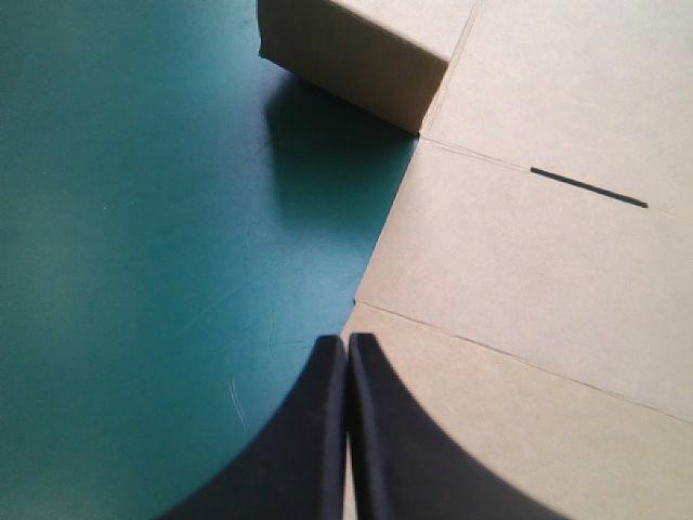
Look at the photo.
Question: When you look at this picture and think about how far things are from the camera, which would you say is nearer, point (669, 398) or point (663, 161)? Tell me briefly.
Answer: In the depth comparison of point (669, 398) and point (663, 161), the closer one is point (669, 398).

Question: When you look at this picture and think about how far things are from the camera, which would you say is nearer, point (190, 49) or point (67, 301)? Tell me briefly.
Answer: In the depth comparison of point (190, 49) and point (67, 301), the closer one is point (67, 301).

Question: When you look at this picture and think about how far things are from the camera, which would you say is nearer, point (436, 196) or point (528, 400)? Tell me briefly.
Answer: In the depth comparison of point (436, 196) and point (528, 400), the closer one is point (528, 400).

